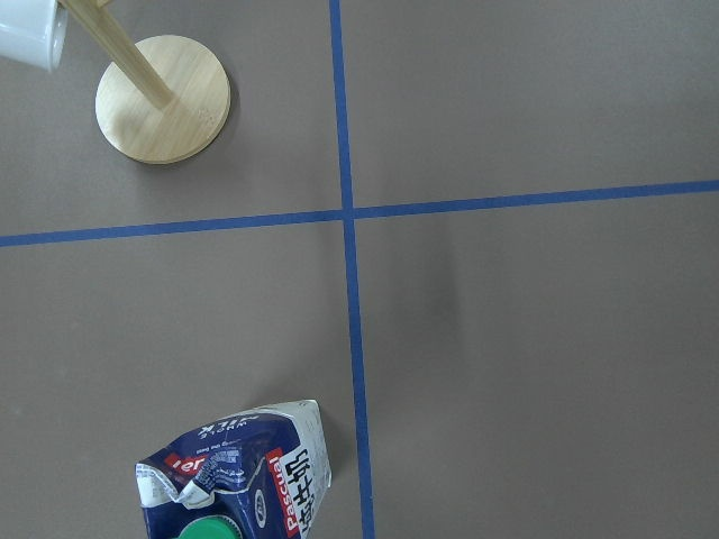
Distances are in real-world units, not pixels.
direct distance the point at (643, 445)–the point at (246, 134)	0.439m.
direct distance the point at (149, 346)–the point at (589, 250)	0.395m.
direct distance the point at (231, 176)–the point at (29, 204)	0.195m.
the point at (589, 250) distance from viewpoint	0.456m.
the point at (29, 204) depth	0.493m.
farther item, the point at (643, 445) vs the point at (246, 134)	The point at (246, 134).
